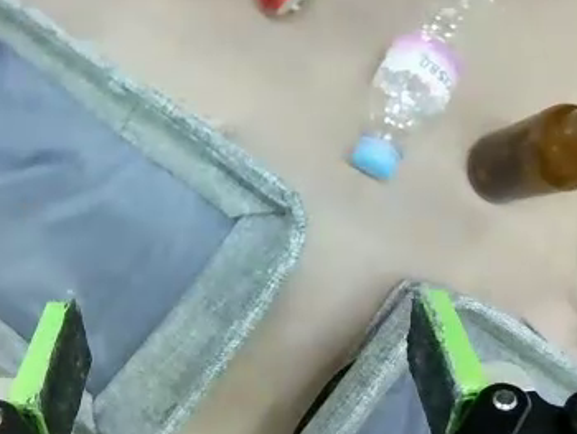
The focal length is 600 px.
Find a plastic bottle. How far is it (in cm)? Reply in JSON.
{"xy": [416, 78], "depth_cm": 38.0}
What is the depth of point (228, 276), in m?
0.39
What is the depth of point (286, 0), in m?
0.40
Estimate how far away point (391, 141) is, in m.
0.40
